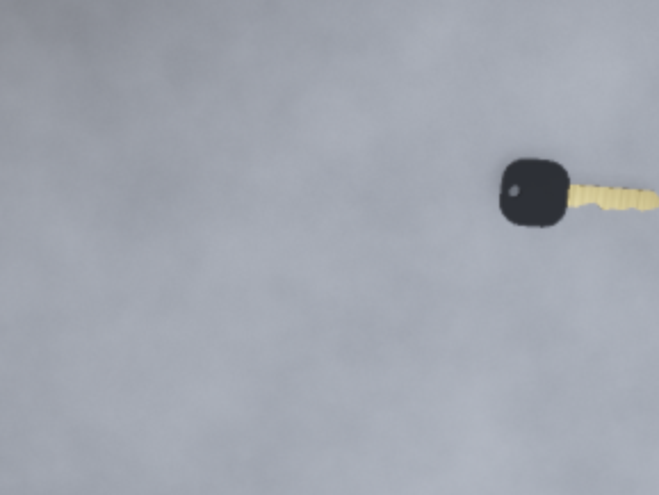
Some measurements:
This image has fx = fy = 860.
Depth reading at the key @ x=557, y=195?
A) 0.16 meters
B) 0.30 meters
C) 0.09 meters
B) 0.30 meters
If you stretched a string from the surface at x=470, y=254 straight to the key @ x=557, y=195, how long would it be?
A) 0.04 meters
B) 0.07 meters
A) 0.04 meters
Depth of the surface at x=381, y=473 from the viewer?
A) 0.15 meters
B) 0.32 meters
B) 0.32 meters
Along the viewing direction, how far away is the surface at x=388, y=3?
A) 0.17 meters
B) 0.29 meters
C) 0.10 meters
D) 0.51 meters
B) 0.29 meters
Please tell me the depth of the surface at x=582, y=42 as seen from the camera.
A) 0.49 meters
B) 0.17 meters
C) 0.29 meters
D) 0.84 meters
C) 0.29 meters
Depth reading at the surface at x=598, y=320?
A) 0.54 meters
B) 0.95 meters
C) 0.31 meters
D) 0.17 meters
C) 0.31 meters
